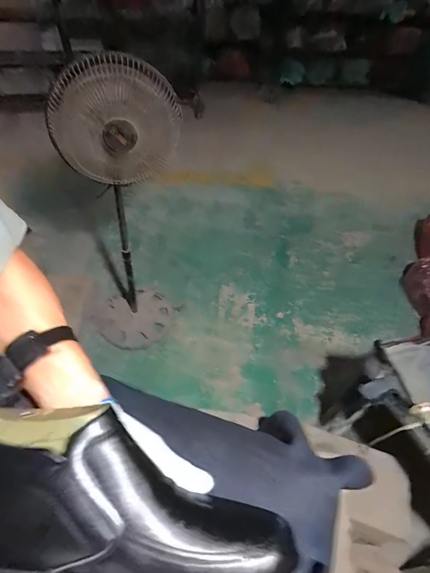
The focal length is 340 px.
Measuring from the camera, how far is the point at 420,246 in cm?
174.9

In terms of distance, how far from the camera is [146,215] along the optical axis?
182.2cm

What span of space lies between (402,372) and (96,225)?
148.9 cm

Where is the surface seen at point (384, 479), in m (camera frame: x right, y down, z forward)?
(0.468, 0.532, 0.946)

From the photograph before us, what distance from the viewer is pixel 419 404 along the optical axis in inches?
30.51

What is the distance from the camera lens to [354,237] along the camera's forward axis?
178.8 centimetres

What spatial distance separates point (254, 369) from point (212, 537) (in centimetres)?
107.0

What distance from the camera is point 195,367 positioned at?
1328 millimetres

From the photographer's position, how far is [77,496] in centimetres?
25.7

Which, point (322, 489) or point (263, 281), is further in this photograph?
point (263, 281)

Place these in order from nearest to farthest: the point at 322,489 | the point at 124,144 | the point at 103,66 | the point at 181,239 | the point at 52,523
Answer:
the point at 52,523, the point at 322,489, the point at 103,66, the point at 124,144, the point at 181,239

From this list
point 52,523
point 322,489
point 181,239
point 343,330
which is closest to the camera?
point 52,523

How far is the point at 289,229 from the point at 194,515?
172.8cm

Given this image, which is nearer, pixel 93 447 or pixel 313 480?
pixel 93 447

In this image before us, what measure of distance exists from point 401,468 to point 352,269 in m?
0.974

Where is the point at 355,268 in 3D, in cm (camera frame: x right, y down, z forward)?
(69.9, -9.1, 170.8)

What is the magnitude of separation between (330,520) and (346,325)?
1.194 meters

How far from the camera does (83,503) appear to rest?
0.839ft

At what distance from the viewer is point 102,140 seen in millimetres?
710

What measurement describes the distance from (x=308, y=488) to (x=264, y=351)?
103.2 cm

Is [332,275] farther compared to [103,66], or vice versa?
[332,275]

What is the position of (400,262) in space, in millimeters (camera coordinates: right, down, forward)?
(924, -119, 1708)

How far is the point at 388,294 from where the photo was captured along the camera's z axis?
1586 millimetres
